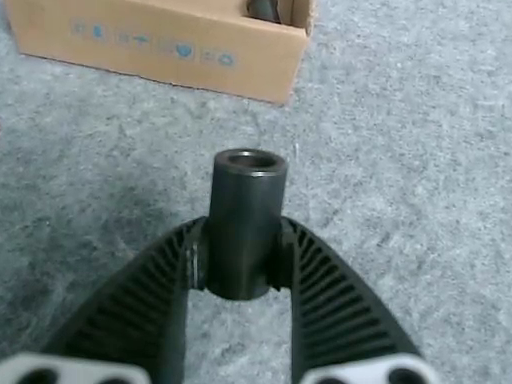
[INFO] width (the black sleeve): 1.8cm
